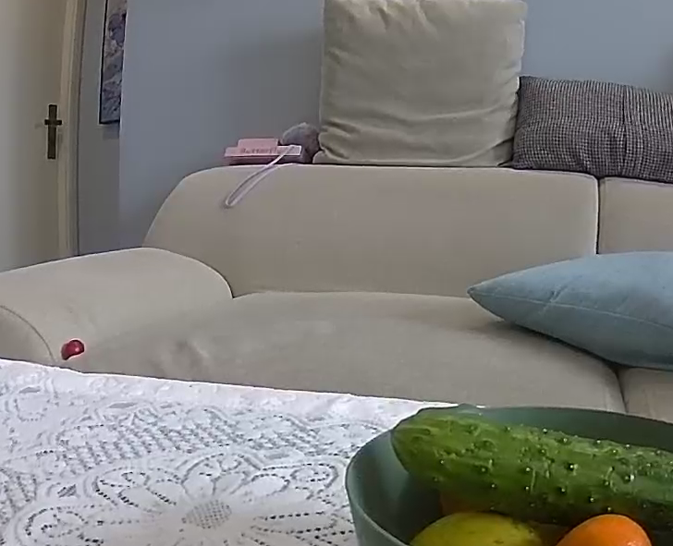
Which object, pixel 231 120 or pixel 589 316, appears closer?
pixel 589 316

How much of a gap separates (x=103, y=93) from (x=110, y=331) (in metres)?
2.276

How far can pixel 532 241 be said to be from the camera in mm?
1326

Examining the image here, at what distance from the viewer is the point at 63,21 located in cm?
299.7

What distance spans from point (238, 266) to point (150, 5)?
872 mm

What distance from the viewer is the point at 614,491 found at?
0.816ft

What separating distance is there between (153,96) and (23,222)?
141.8 cm

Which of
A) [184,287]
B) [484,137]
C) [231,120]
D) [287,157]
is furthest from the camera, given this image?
[231,120]

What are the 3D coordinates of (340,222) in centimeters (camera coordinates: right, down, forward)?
(0.7, -10.6, 144.7)

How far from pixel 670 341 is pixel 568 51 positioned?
0.958 metres

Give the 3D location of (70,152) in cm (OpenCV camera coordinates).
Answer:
(-125.3, -60.6, 309.1)

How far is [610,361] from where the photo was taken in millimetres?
824

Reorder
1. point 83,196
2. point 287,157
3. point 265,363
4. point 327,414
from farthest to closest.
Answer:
point 83,196
point 287,157
point 265,363
point 327,414

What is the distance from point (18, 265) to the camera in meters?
2.866

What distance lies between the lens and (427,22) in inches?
57.70

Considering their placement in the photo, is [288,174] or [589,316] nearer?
[589,316]

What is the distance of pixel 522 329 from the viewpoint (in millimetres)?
913

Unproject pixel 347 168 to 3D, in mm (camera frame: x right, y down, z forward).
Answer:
(20, -229, 1508)

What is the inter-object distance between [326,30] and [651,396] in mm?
1153

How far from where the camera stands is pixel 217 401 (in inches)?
25.52

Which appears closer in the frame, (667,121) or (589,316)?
(589,316)

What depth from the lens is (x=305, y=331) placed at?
914 millimetres

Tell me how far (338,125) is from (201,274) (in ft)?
1.475
